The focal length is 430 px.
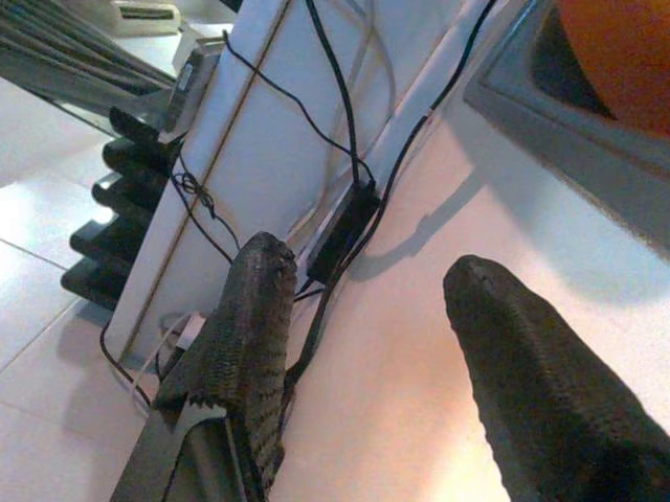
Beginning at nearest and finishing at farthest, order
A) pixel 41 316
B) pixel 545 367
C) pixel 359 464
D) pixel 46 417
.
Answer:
pixel 545 367 < pixel 359 464 < pixel 46 417 < pixel 41 316

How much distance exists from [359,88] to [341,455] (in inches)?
14.98

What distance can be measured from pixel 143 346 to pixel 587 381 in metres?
0.747

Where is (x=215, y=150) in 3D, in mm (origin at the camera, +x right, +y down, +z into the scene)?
(-152, -126, 510)

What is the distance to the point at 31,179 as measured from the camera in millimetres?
925

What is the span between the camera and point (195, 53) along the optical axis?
418 millimetres

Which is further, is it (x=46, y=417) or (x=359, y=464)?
(x=46, y=417)

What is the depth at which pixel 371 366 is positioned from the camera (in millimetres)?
308

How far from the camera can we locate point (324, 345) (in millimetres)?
430

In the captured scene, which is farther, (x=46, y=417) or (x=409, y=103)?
(x=46, y=417)

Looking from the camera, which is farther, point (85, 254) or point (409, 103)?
point (85, 254)

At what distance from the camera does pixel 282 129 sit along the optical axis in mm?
497

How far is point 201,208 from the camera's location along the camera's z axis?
1.804ft

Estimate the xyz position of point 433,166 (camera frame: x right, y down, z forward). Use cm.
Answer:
(9.1, -8.1, 39.5)

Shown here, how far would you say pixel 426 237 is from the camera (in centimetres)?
33.2

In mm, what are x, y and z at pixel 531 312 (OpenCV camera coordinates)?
(35, 11, 74)

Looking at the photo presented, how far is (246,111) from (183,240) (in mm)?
206

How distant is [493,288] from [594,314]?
0.100m

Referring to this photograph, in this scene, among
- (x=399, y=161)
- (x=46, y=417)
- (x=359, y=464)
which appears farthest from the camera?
(x=46, y=417)

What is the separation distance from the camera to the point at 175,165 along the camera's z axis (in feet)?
1.671

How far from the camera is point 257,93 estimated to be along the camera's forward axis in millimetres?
479

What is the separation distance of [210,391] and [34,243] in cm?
93.8

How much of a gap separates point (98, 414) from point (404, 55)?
658 millimetres
